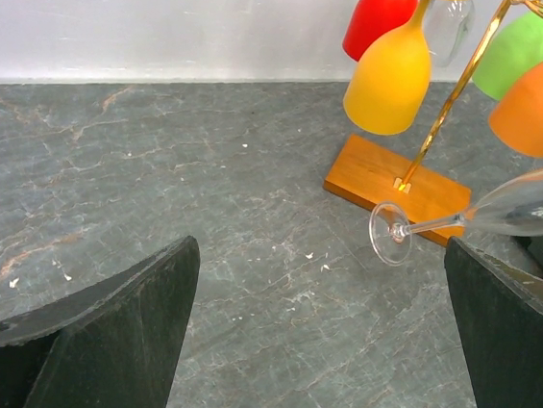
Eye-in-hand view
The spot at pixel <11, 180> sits 535mm from the camera.
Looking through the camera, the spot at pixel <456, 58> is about 821mm away.
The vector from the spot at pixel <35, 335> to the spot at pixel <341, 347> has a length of 425mm.
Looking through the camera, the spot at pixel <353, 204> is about 591mm away.
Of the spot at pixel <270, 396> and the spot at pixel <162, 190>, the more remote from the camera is the spot at pixel <162, 190>.
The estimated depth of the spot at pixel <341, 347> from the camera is 460mm.
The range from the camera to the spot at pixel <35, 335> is 75mm.
